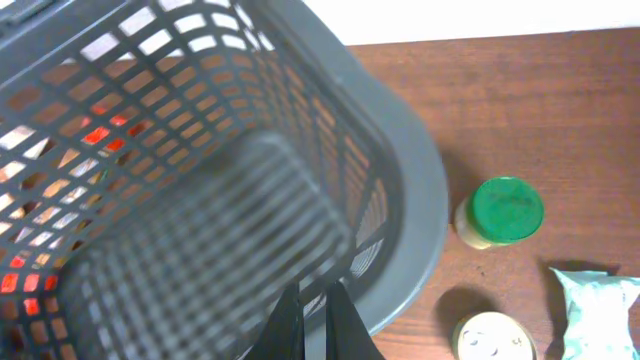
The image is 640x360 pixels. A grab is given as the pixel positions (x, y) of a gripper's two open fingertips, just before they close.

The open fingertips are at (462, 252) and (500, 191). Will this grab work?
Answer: No

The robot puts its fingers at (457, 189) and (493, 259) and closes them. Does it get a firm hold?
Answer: Yes

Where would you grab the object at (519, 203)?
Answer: [[473, 180], [523, 250]]

